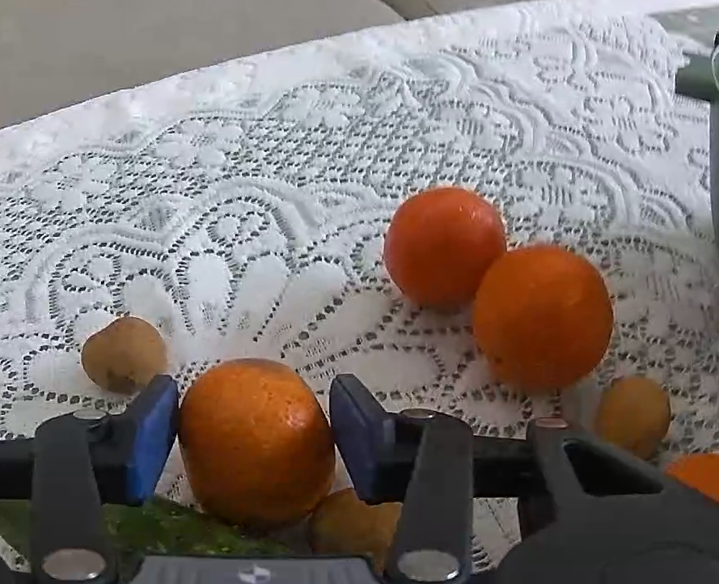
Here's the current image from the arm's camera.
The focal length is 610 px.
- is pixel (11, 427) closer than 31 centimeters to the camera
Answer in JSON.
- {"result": true}
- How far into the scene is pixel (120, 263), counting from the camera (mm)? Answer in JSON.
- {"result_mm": 248}
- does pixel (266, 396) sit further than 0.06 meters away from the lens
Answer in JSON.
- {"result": true}
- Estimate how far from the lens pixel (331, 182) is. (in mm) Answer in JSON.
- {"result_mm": 285}
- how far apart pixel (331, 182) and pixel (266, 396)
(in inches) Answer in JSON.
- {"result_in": 6.8}
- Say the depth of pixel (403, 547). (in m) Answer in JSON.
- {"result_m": 0.070}
